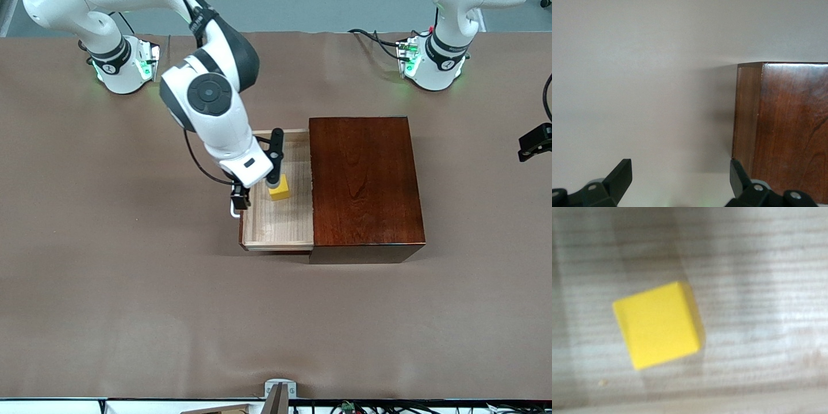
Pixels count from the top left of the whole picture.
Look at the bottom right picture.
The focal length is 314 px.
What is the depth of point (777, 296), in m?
0.258
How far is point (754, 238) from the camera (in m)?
0.253
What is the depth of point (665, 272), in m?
0.256
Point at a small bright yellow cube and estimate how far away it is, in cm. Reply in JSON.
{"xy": [656, 325], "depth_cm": 21.1}
